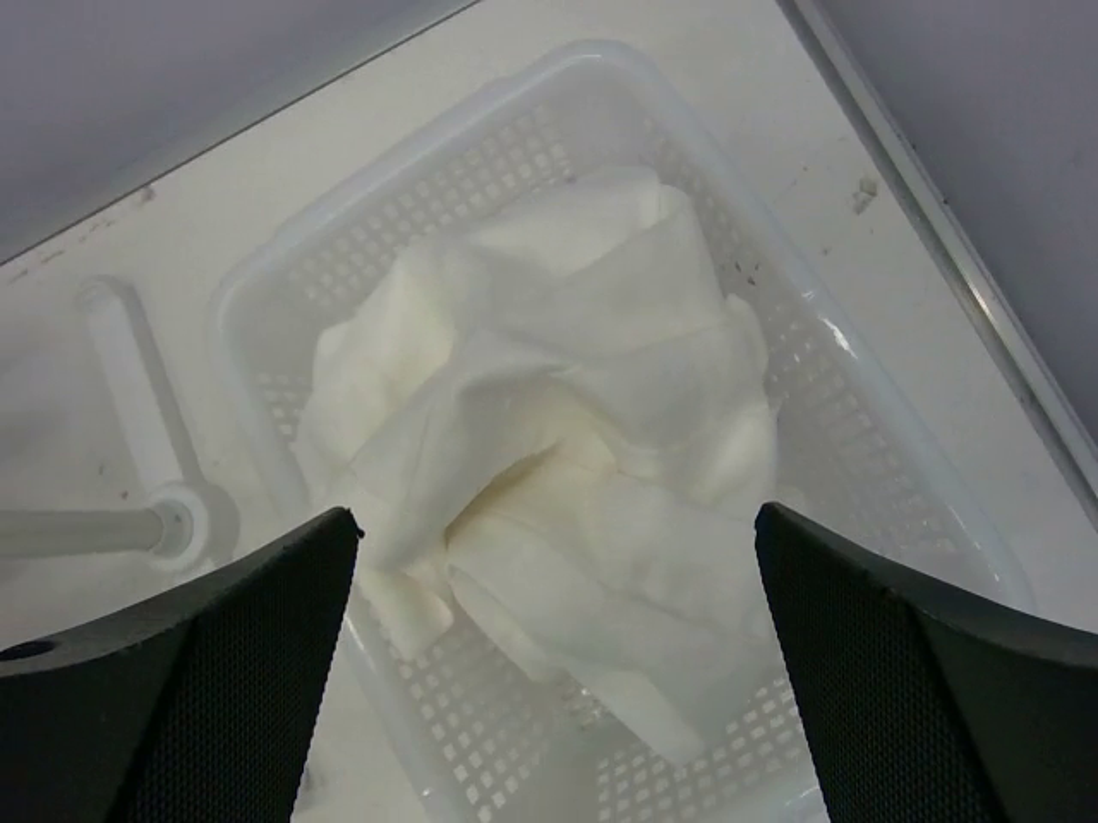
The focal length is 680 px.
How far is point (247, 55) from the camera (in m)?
0.47
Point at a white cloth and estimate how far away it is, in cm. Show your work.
Location: (539, 420)
Endpoints: (443, 234), (708, 734)
Size in pixels = sqrt((708 - 443)^2 + (734 - 234)^2) = 566 px
Physical size: about 24.2 cm
Distance = focal length * physical size / size in pixels = 680 * 24.2 / 566 = 29.1 cm
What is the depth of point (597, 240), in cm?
30.1
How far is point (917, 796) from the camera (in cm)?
8.3
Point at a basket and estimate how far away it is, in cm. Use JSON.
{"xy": [498, 746], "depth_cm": 33.4}
